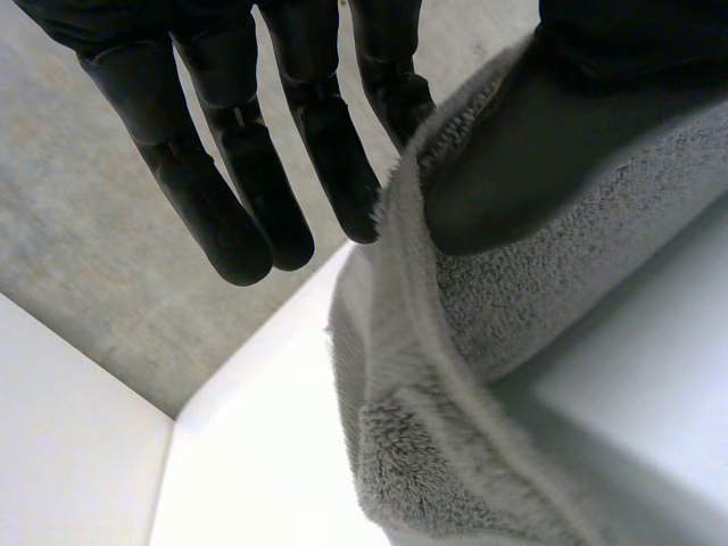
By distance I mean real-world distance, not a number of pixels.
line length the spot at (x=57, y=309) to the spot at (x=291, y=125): 43.2 cm
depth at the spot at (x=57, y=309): 63.0 cm
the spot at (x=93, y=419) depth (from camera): 54.5 cm
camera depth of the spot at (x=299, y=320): 60.0 cm
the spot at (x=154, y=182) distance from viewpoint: 63.9 cm
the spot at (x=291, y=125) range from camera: 68.1 cm
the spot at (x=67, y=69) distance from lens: 58.5 cm
